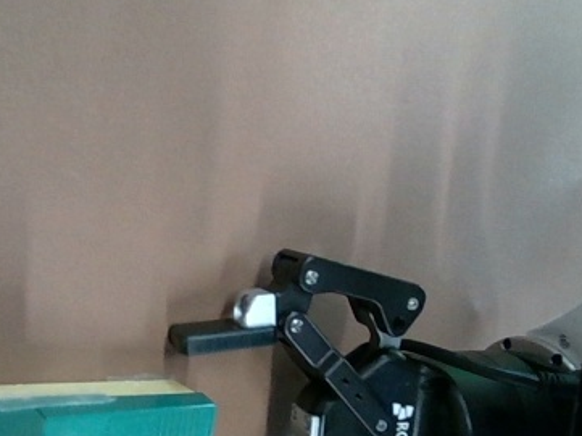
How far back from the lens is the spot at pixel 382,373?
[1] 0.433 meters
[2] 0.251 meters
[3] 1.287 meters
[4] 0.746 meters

2

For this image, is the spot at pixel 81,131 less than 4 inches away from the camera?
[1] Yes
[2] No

2

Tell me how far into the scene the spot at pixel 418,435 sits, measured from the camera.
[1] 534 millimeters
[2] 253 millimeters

2

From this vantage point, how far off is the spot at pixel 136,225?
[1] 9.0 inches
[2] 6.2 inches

1

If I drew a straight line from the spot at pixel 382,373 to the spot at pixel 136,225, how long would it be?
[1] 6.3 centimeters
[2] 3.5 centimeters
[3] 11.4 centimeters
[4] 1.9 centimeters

3

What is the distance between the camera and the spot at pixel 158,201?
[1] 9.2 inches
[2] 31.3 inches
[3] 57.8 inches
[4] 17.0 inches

1

